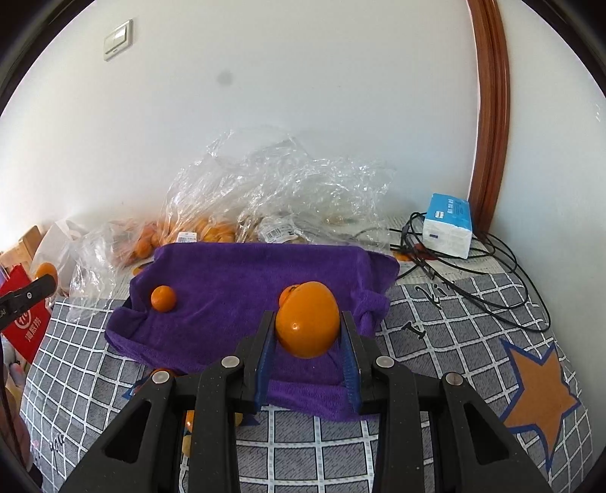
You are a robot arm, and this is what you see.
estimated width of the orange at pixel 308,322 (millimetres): 30
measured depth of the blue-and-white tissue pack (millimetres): 326
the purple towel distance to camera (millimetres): 324
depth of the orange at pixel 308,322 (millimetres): 101
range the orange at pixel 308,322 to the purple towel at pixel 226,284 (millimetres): 253
